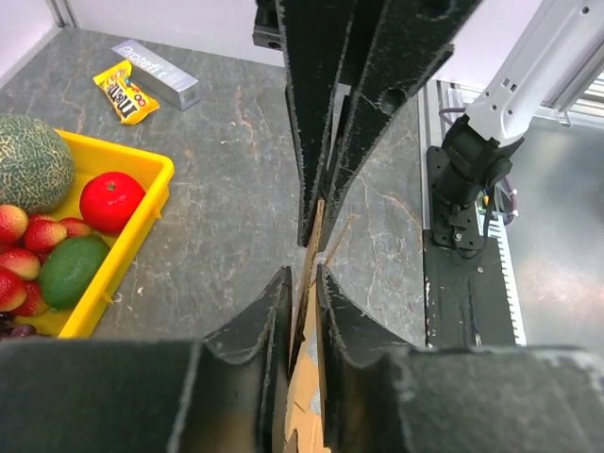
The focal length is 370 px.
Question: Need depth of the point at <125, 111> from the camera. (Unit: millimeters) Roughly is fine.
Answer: about 571 mm

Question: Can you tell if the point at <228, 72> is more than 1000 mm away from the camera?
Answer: no

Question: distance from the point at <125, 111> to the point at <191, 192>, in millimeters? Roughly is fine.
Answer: about 180 mm

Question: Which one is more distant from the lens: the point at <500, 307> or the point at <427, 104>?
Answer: the point at <427, 104>

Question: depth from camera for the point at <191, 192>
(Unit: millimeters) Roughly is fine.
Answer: about 530 mm

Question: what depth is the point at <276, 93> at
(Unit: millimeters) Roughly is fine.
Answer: about 675 mm

